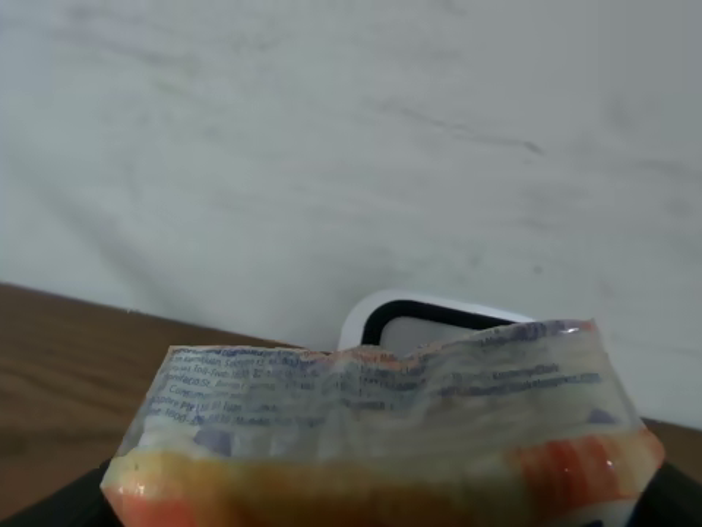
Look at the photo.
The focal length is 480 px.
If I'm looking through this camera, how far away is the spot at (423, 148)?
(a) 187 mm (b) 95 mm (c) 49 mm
(a)
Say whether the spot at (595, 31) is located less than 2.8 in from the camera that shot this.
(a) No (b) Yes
(a)
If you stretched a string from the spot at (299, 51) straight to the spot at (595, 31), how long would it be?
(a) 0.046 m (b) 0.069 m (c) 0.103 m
(c)
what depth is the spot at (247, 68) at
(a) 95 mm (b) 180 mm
(b)
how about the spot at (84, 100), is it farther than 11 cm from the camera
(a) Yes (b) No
(a)
